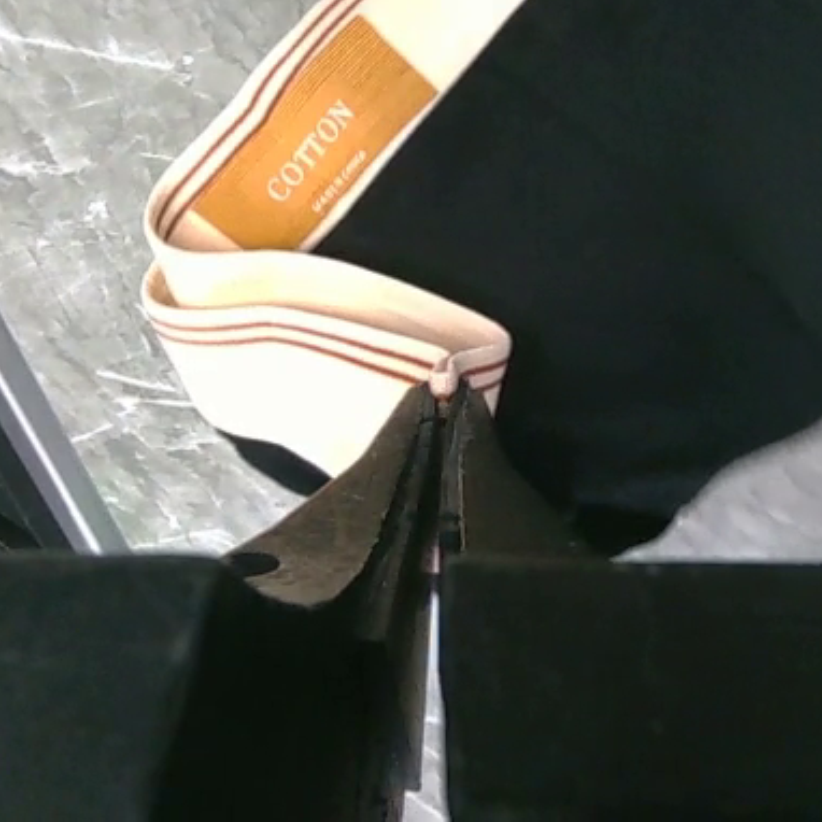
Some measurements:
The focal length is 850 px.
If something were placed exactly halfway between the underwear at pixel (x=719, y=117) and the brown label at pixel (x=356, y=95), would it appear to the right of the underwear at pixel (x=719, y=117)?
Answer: no
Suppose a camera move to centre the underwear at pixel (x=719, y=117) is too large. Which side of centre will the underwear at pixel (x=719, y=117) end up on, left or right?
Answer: left
